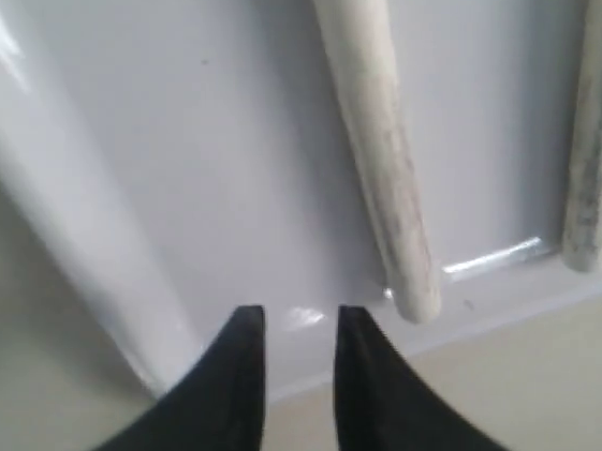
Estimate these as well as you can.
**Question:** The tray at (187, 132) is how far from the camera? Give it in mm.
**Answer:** About 127 mm from the camera.

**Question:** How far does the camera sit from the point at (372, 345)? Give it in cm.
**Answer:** About 9 cm from the camera.

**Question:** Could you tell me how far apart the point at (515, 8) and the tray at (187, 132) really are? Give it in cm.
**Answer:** approx 9 cm

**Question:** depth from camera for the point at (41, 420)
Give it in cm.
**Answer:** Approximately 17 cm.

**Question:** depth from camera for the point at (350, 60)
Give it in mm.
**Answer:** I'd say 125 mm.

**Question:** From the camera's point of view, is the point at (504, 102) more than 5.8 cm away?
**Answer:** yes

